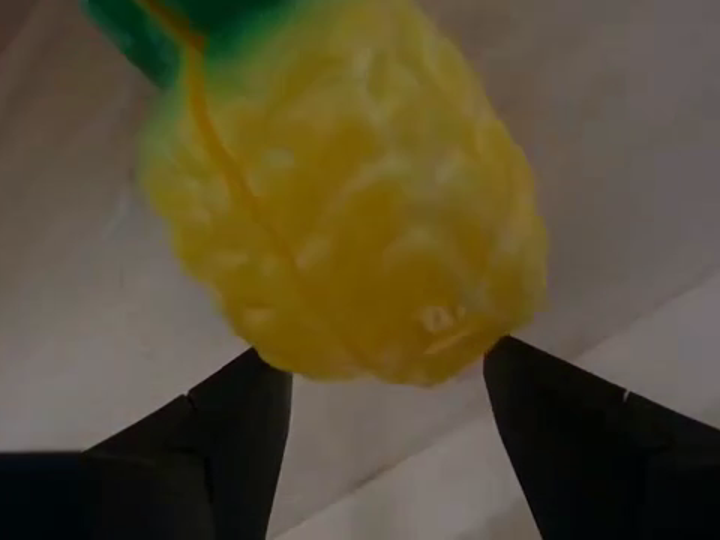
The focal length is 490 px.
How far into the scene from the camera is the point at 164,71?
0.076 metres

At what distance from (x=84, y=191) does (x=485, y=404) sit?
111 mm

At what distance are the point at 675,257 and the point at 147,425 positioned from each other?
0.373 feet

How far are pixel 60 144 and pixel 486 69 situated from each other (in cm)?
7.8

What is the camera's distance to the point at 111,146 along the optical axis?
0.088 meters

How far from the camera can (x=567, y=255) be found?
11.0cm

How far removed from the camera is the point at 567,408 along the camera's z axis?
7.5cm

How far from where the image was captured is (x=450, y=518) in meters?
0.167

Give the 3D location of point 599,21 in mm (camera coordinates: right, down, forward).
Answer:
(40, -42, 83)

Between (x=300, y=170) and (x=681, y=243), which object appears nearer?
(x=300, y=170)

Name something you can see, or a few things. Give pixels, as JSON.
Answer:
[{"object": "green stem", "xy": [230, 18]}]

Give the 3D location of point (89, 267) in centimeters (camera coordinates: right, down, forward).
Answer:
(-5.8, 0.0, 10.2)

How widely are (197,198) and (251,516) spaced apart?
5.1cm

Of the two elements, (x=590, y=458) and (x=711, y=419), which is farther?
(x=711, y=419)

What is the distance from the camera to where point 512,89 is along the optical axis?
0.088 m

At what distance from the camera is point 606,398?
0.241 feet

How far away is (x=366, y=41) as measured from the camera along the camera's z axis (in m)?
0.071

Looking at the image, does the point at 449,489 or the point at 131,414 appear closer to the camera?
the point at 131,414
